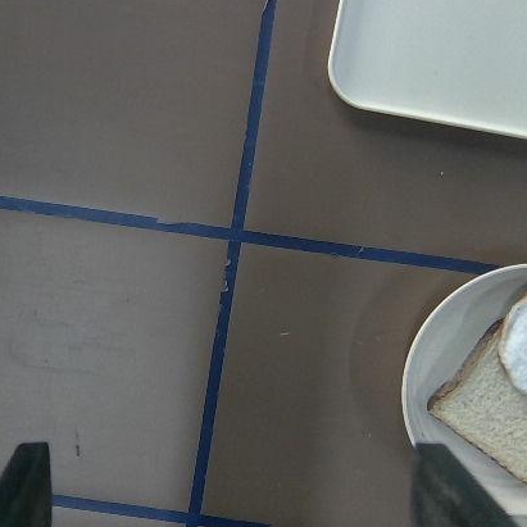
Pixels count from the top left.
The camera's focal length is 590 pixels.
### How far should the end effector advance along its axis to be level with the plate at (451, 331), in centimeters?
About 31.0cm, forward only.

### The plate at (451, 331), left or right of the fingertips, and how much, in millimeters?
201mm right, roughly.

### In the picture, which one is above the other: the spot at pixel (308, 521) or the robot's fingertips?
In the picture, the robot's fingertips are above the spot at pixel (308, 521).

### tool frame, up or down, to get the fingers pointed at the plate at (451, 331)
It's down.

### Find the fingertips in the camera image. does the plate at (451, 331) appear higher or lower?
In the camera image, the plate at (451, 331) appears higher than the fingertips.

